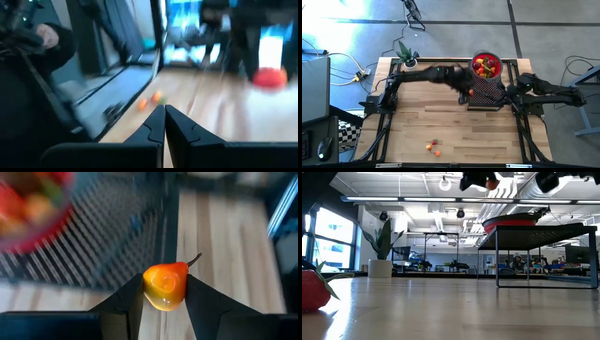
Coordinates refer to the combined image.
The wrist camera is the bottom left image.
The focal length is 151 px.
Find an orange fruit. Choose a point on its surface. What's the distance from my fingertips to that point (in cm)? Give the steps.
Where the fingertips would meet: at (164, 283), depth ≈ 11.0 cm
Orange fruit: at (165, 286), depth ≈ 8.9 cm
Ahead = object depth − fingertip depth = 8.9 − 11.0 = -2.1 cm
Right of the fingertips ≈ -0.1 cm
Down from the fingertips ≈ -0.2 cm
Total distance = √(ahead² + right² + down²) = √((-2.1)² + (-0.1)² + (-0.2)²) = 2.1 cm
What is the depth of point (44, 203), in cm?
18.0
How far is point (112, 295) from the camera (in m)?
0.073
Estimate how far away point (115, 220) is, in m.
0.241
